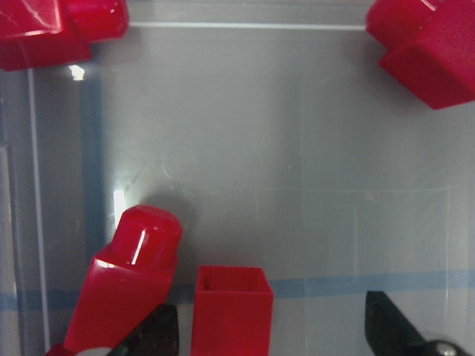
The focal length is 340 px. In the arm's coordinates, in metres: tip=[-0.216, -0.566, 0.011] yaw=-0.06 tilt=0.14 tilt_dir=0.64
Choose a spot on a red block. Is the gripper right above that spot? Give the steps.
Red block: at (230, 311)
Spot straight below the gripper: (266, 302)
Gap right in the image ≈ -0.018 m
Gap up in the image ≈ 0.007 m, ignoring height (the point only appears below the landing spot because of the viewpoint)
Image right, in the arm's axes = (cos(yaw), sin(yaw)) = (cos(-0.06), sin(-0.06)) = (0.998, -0.060)
Image up, in the arm's axes = (-sin(yaw), cos(yaw)) = (0.060, 0.998)
Move = gap right * image right + gap up * image up = -0.018 * (0.998, -0.060) + 0.007 * (0.060, 0.998) = (-0.018, 0.008) m
New position = tip + move = (-0.216, -0.566) + (-0.018, 0.008) = (-0.234, -0.558) m
Distance to move = sqrt((-0.018)^2 + 0.008^2) = 0.01970 m
Lined up (within 0.02 m)? 0.01970 < 0.02, so yes
